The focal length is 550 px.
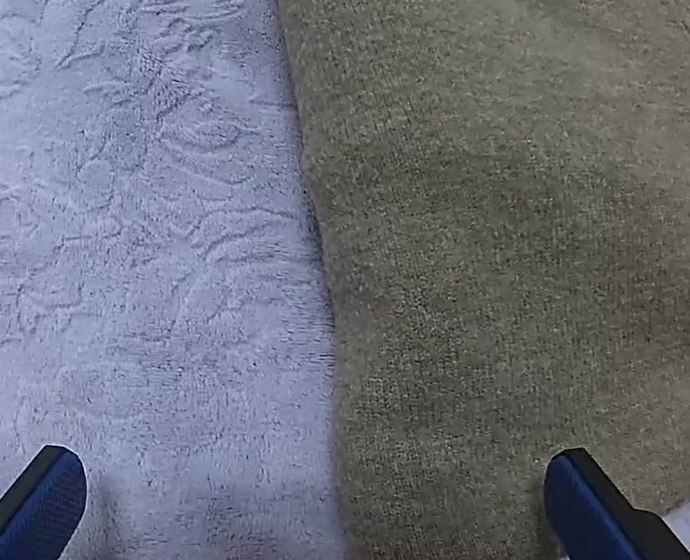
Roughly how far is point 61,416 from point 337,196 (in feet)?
0.316

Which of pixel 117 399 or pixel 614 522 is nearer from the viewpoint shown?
pixel 614 522

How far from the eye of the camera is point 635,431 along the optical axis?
139 mm

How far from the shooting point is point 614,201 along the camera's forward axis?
0.460 ft

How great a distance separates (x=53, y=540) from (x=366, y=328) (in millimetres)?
87

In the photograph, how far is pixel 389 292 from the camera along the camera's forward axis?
0.430 feet

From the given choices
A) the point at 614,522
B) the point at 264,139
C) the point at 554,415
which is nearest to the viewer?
the point at 614,522

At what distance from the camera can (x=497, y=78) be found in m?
0.136

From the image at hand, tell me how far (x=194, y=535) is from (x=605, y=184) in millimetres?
149

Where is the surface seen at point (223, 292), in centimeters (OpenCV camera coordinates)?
(-3.4, 0.4, 15.2)

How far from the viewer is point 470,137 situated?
0.132 m

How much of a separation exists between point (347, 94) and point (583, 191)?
0.222ft

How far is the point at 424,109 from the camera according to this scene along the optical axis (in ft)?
0.432

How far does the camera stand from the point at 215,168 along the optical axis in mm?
160

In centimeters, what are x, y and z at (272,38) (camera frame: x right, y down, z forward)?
(-2.3, -8.1, 17.1)

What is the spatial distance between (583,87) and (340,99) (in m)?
0.073

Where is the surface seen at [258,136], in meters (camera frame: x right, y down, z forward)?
(-0.026, -0.044, 0.164)

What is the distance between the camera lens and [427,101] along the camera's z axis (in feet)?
0.433

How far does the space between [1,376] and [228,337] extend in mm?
68

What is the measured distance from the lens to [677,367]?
14.6cm

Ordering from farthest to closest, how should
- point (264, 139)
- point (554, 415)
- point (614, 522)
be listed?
point (264, 139) > point (554, 415) > point (614, 522)

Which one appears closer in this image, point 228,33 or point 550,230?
point 550,230

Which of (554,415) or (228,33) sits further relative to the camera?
(228,33)
